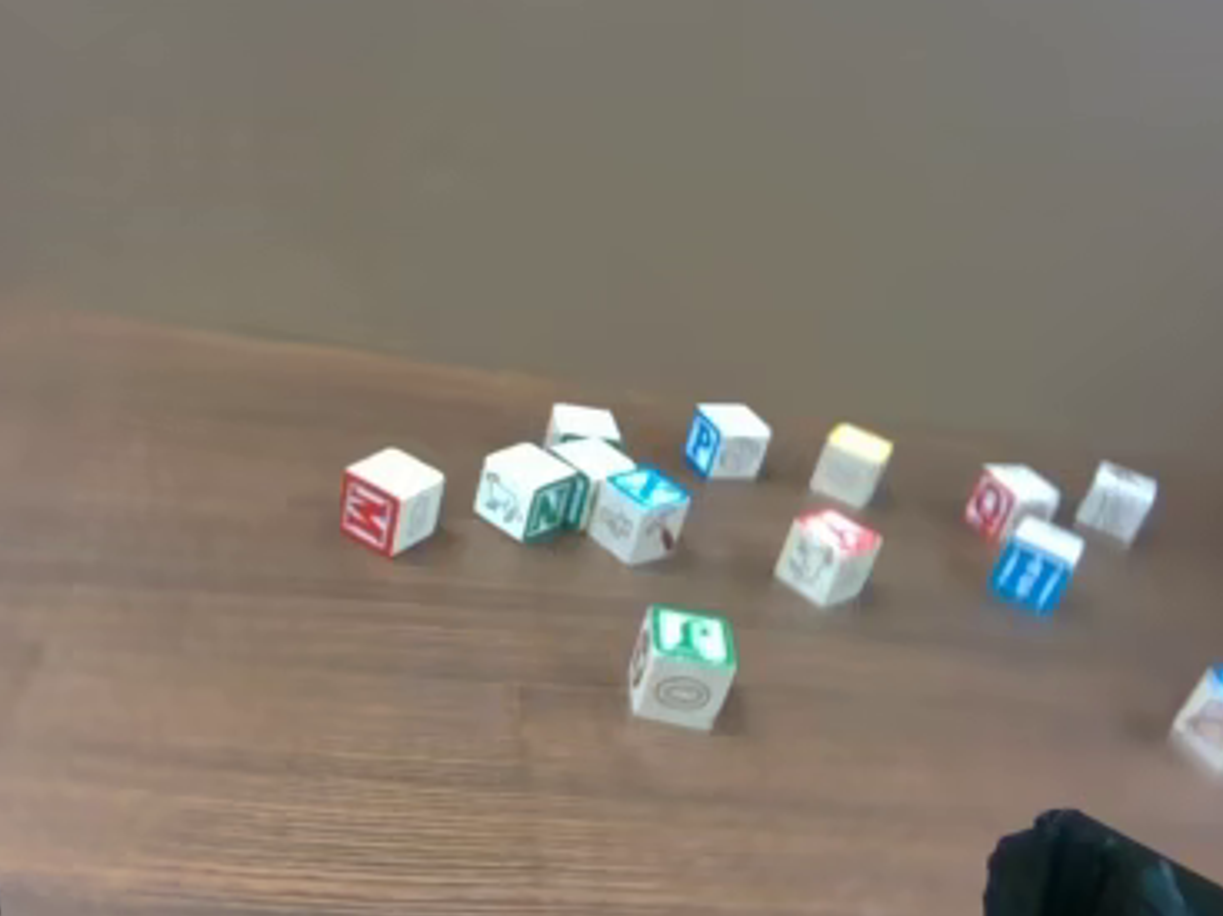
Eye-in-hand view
Tell me how wide the green-faced cube at [534, 487] is. (Unit: centimetres) Digits only.
4.5
The green-faced cube at [534, 487] and the blue-lettered cube at [1044, 551]: distance, in centimetres? Digits only.
24.2
